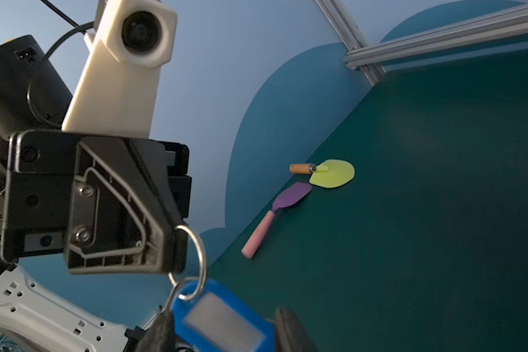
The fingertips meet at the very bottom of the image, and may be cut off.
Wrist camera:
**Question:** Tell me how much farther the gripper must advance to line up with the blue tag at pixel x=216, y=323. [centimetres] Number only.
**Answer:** 1.0

